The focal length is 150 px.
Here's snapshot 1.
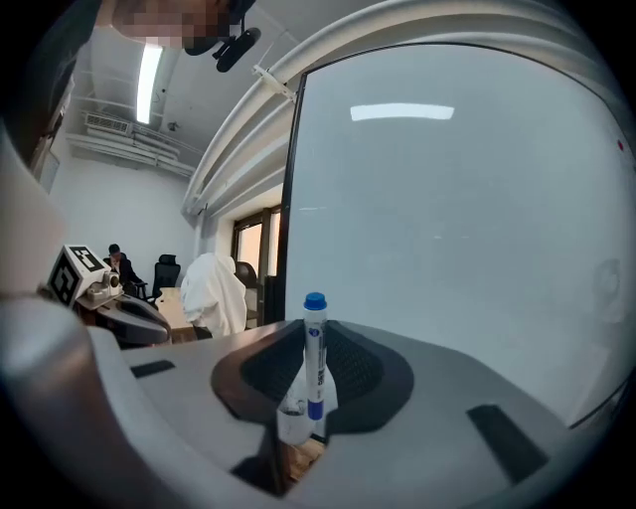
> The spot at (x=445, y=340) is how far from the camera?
~5 inches.
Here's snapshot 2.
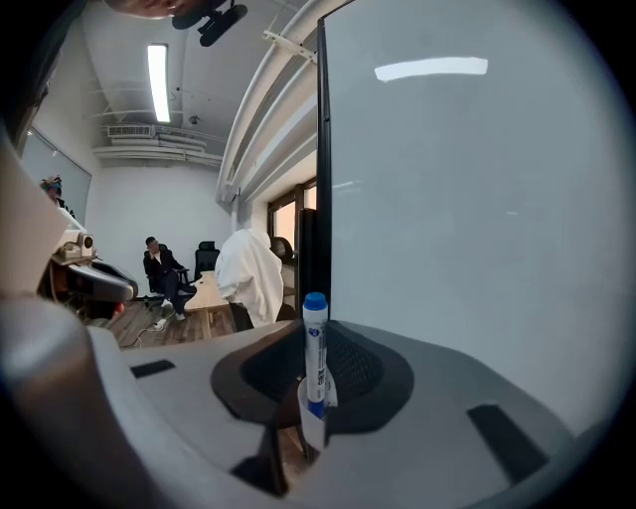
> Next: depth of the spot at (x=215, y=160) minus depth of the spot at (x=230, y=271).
~65 inches.
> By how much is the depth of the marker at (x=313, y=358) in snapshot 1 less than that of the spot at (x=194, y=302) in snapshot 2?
27 inches.
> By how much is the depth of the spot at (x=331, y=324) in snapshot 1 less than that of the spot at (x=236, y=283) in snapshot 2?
22 inches.
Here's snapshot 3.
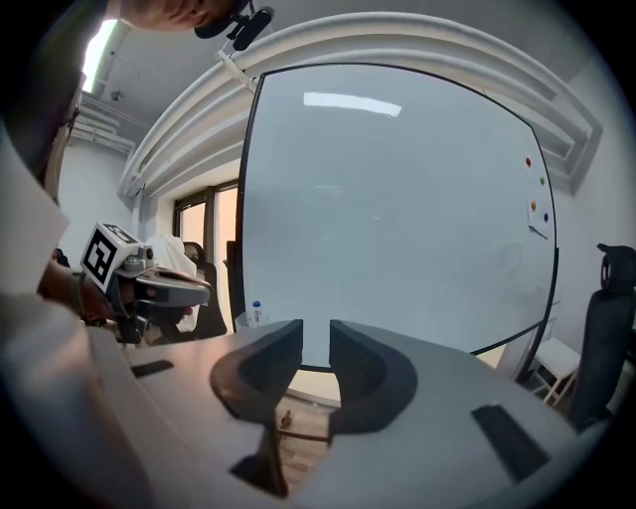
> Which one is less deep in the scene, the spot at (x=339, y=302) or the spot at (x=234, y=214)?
The spot at (x=339, y=302).
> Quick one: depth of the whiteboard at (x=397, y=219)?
~11 inches.
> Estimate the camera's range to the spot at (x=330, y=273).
~12 inches.
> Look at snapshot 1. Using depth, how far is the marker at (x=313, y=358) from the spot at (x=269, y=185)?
~55 inches.
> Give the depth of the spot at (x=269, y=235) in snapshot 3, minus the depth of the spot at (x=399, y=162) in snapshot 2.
9 inches.
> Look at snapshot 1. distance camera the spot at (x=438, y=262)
~5 inches.
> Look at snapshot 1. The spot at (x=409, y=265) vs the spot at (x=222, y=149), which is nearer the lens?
The spot at (x=409, y=265).
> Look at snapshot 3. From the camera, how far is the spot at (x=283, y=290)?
~13 inches.
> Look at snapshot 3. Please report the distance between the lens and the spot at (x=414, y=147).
~11 inches.
